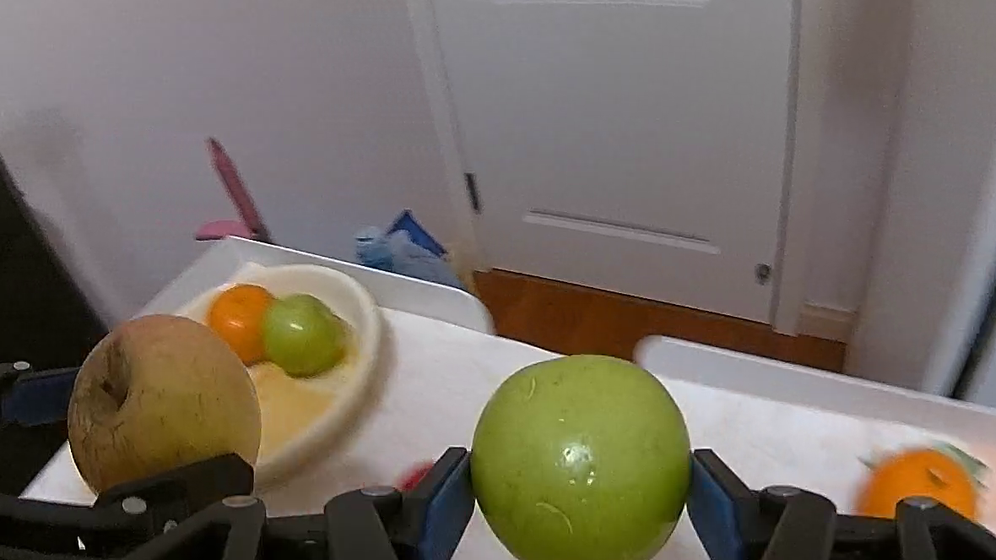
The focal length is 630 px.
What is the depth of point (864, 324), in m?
1.09
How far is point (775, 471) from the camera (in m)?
0.32
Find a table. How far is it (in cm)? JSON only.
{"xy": [779, 419], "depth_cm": 33.3}
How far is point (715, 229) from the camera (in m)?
1.34
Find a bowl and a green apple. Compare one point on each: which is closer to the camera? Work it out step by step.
Bowl: at (349, 385), depth ≈ 35.1 cm
Green apple: at (581, 470), depth ≈ 11.8 cm
Compare the depths: 11.8 < 35.1
Closer to the camera: green apple
